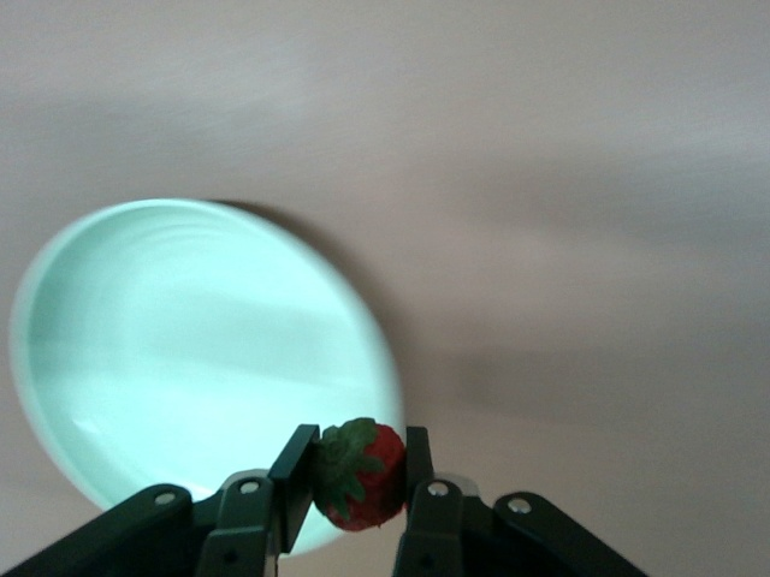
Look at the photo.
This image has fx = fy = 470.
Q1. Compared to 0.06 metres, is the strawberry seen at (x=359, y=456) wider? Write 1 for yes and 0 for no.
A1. 0

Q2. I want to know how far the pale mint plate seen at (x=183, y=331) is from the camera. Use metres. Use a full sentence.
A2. The distance between the lens and the pale mint plate seen at (x=183, y=331) is 0.243 metres.

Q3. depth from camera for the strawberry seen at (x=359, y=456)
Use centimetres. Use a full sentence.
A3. The strawberry seen at (x=359, y=456) sits 13.0 centimetres from the camera.

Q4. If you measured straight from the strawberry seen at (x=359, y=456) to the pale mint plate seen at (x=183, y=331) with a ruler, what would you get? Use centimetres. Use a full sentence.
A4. The distance of the strawberry seen at (x=359, y=456) from the pale mint plate seen at (x=183, y=331) is about 15.2 centimetres.

